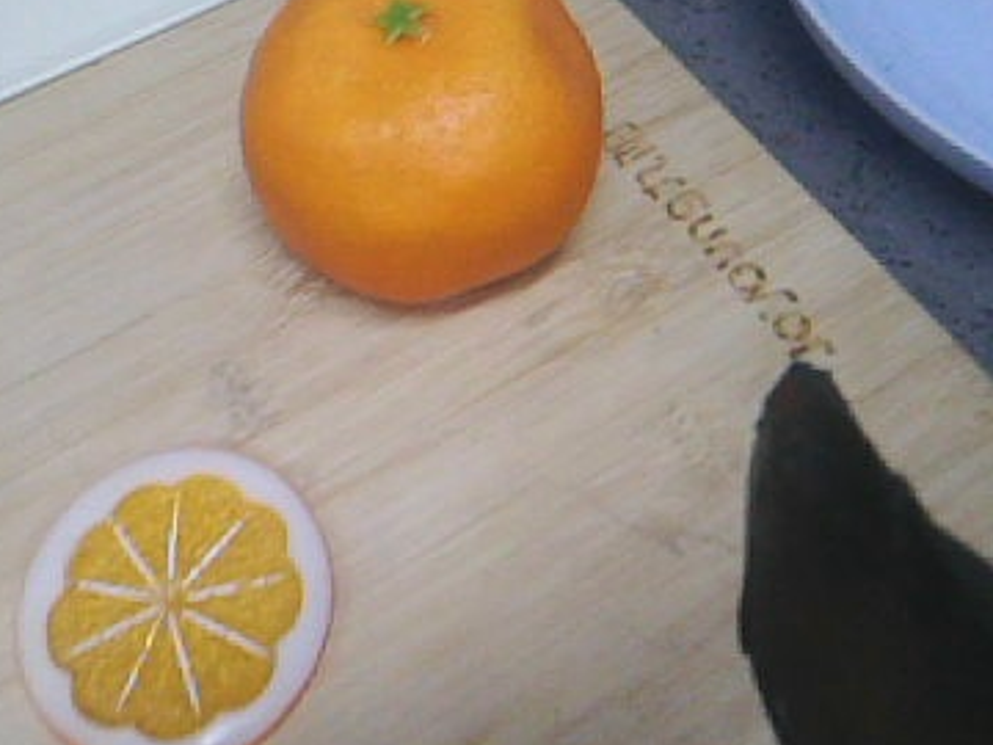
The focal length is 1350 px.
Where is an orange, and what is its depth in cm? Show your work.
Location: (423, 92)
Endpoints: (244, 118), (599, 118)
Apparent span = 599 − 244 = 355 px
Real span ≈ 7.1 cm
Depth = focal length × real span / apparent span = 1350 × 7.1 / 355 = 27.0 cm
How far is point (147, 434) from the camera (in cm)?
27.4
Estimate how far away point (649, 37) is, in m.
0.326
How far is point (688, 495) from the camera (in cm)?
25.9
